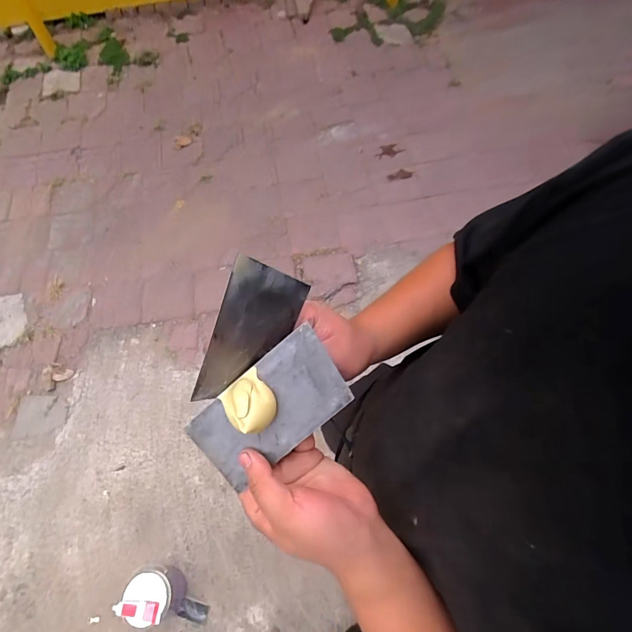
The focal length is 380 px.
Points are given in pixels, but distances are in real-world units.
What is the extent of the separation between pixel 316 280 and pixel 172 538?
3.856 ft

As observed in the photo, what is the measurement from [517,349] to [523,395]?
1.31 inches

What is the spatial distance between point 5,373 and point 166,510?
942 millimetres

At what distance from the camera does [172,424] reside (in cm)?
147.9

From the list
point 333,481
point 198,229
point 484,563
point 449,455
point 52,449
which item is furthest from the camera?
point 198,229

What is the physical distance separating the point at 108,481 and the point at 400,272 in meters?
1.523

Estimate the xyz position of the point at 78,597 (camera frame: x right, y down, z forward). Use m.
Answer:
(-0.818, 0.968, 1.217)

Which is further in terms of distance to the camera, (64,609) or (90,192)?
(90,192)

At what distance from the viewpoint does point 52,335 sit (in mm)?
1631

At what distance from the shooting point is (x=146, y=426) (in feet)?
4.822

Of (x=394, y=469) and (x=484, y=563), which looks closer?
(x=484, y=563)

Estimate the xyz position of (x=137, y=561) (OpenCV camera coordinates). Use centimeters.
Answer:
(-63.2, 87.0, 126.8)

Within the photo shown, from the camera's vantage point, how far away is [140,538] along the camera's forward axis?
1.301 m

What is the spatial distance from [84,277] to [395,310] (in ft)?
5.911

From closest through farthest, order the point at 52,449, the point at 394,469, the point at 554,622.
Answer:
the point at 554,622 → the point at 394,469 → the point at 52,449

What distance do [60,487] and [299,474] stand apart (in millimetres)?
1491

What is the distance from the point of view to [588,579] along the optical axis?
183 mm

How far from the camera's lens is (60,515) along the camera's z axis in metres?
1.313

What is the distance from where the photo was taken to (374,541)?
0.295 metres

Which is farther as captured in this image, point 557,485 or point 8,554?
point 8,554

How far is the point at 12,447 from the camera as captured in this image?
4.706ft

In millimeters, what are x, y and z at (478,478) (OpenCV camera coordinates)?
(108, 109, 254)

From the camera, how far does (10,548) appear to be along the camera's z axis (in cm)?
126.2
